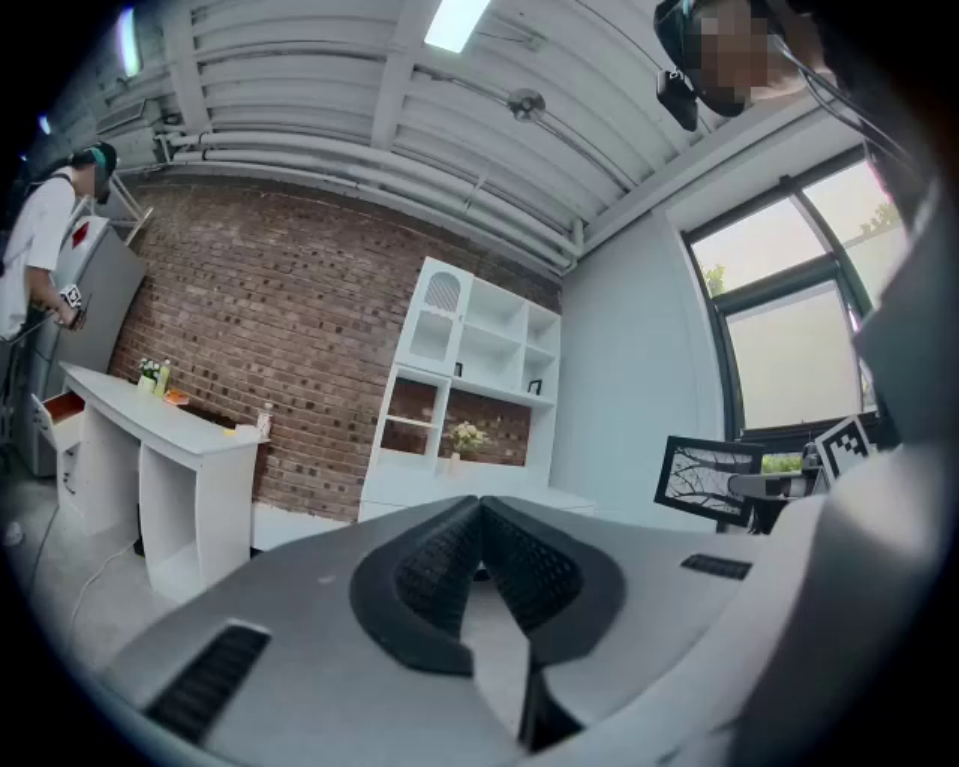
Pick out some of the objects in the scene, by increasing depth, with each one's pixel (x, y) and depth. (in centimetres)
white desk: [390, 489], 68.6 cm
potted plant: [466, 438], 120.6 cm
white shelf cabinet: [462, 331], 130.0 cm

